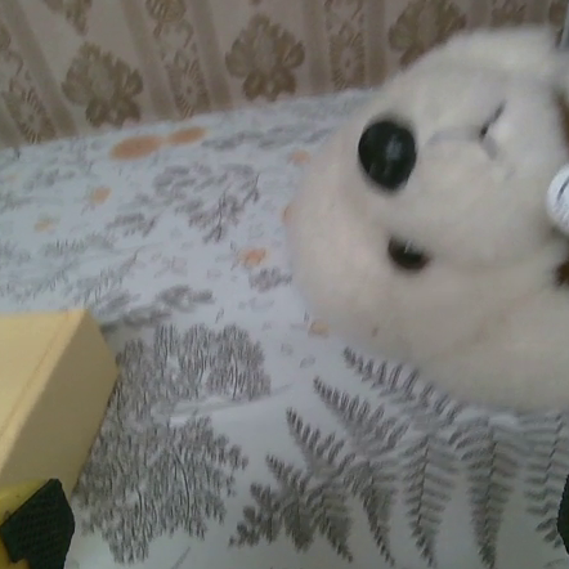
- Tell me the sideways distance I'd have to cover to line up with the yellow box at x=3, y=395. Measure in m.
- Roughly 0.10 m left.
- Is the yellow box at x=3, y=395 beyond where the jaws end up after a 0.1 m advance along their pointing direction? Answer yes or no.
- No.
